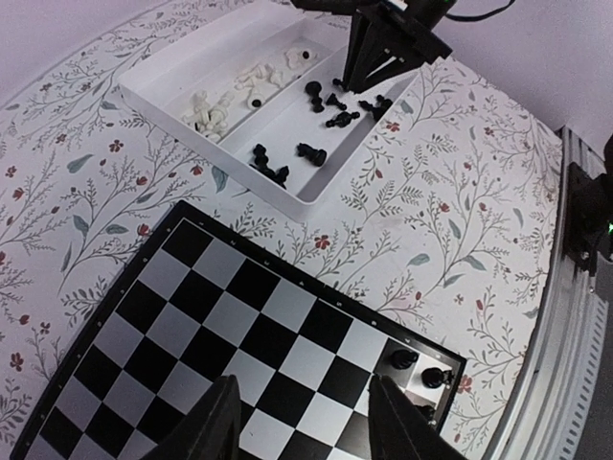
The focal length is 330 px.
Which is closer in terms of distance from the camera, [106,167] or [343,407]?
[343,407]

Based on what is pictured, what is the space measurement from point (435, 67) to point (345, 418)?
49.6cm

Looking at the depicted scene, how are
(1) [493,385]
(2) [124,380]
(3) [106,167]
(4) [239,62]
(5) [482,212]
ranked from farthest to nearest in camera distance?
(4) [239,62]
(5) [482,212]
(3) [106,167]
(1) [493,385]
(2) [124,380]

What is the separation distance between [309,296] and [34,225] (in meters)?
0.274

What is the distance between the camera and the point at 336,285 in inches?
10.64

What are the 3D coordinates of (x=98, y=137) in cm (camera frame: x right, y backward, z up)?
(-22.5, -30.1, 9.6)

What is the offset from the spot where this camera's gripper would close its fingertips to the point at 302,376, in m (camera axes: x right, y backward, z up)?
(-0.001, -0.124, -0.056)

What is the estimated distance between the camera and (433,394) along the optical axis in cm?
22.2

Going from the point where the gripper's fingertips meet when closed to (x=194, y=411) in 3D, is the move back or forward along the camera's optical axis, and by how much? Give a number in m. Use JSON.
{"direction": "back", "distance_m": 0.024}

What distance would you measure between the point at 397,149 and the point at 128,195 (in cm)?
28.5

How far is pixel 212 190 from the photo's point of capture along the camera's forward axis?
0.293 m

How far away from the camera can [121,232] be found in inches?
10.25

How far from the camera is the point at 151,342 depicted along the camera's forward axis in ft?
0.690

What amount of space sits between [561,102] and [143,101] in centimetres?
67.3

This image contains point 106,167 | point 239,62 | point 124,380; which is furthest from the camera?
point 239,62

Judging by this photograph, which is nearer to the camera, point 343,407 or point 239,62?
point 343,407

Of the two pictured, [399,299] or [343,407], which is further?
[399,299]

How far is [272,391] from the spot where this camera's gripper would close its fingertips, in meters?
0.134

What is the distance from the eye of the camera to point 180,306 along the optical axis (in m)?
0.226

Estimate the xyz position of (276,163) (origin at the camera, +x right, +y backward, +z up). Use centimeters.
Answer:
(-2.7, -31.4, 6.0)

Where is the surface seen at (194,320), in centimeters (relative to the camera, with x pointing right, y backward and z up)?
(-8.0, -22.3, -7.0)

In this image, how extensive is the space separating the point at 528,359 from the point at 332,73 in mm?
405

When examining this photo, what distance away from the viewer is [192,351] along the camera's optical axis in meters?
0.213

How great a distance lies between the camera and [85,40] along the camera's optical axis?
1.265 ft

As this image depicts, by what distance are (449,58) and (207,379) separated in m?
0.578

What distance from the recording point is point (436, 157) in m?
0.356

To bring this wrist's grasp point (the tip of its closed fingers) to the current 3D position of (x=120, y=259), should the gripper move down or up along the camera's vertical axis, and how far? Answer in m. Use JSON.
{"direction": "up", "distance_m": 0.023}
